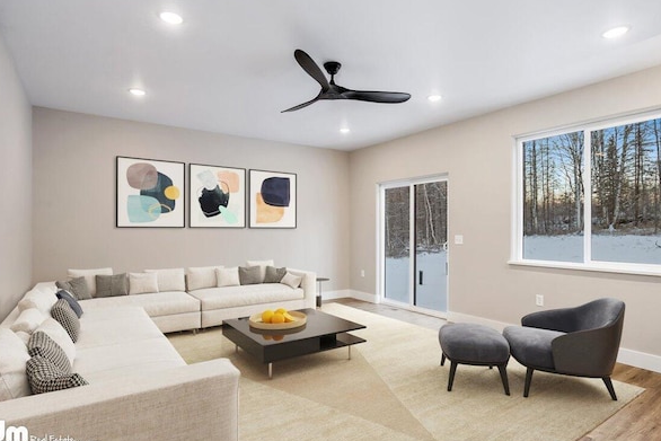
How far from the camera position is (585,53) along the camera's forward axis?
124 inches

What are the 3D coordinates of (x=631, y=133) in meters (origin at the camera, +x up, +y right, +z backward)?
(0.85, 2.97, -3.71)

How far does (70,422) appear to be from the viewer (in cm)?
141

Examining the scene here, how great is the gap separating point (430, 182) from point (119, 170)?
439 cm

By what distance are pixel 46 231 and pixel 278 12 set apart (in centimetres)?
399

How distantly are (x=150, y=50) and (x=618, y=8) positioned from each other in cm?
348

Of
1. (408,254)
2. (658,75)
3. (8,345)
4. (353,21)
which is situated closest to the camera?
(8,345)

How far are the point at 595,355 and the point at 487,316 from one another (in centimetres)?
211

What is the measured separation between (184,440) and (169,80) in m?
3.38

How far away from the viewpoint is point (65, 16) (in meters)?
2.72

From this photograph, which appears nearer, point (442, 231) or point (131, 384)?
point (131, 384)

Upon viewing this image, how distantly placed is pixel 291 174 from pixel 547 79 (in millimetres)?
4031

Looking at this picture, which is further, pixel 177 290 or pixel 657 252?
pixel 177 290

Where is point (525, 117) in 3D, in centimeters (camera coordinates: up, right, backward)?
(120, 229, -444)

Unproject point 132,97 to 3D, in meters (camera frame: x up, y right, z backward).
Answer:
(1.38, -2.22, -4.33)

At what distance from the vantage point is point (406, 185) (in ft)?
20.5

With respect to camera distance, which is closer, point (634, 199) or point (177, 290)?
point (634, 199)

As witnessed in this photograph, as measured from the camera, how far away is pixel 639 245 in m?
3.60

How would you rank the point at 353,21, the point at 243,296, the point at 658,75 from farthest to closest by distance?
the point at 243,296 > the point at 658,75 > the point at 353,21

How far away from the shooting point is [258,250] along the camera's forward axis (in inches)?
245

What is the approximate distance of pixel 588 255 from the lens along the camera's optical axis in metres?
3.95

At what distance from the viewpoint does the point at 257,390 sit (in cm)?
296

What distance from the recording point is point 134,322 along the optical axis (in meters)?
3.42
